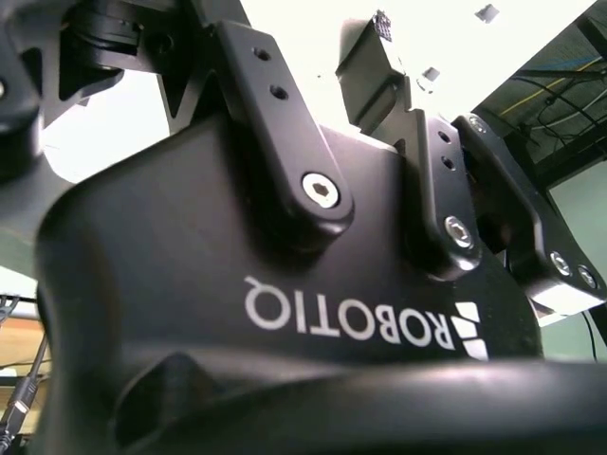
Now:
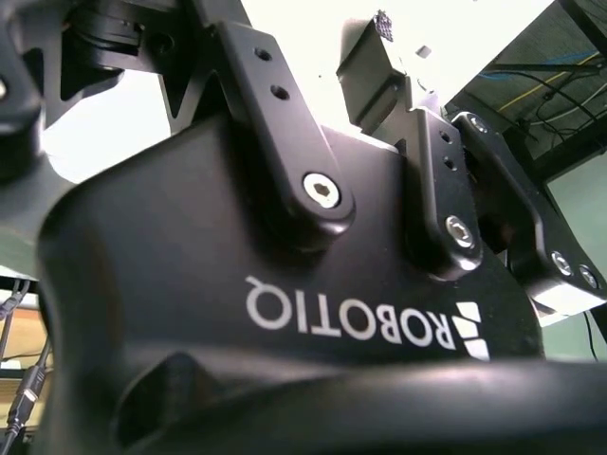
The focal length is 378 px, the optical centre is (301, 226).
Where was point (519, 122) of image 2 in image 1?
[520, 127]
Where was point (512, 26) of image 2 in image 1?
[528, 51]
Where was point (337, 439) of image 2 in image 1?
on the gripper
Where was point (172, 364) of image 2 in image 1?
on the gripper
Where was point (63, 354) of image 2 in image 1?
on the gripper
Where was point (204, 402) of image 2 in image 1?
on the gripper
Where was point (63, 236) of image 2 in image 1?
on the gripper
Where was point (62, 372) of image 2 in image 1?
on the gripper
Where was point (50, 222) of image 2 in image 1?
on the gripper
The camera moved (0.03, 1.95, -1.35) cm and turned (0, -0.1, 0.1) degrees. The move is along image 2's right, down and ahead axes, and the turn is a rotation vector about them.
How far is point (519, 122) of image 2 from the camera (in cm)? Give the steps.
Match in image 1: (520, 127)
Lens distortion: small
With the camera's turn undone = (520, 127) rotated by (0, 0.1, -0.1) degrees = (521, 127)
Parallax in y = 127 − 122 = 5 px, too small to triangulate
Estimated depth ≈ 134.3 cm
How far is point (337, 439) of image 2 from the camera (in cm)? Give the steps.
Match in image 1: it moves with the camera, so can't triangulate
Estimated depth ≈ 5.1 cm
